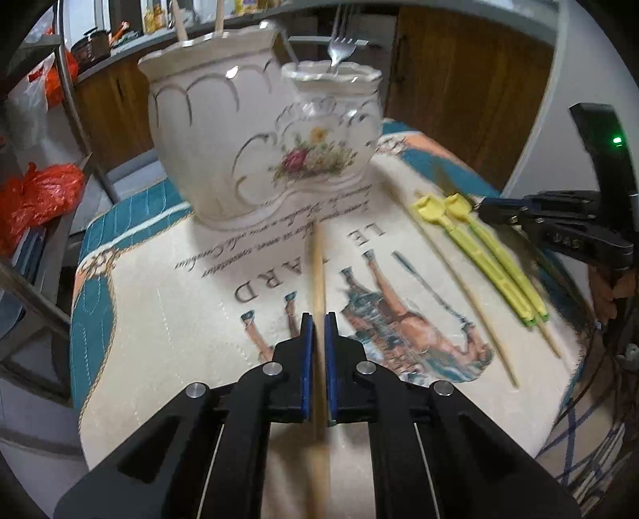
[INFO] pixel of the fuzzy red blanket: Not found.
[INFO] chopstick (x, y): (318,271)
[INFO] 3D distance between the spot at (321,353) and the spot at (159,145): 14.7 cm.
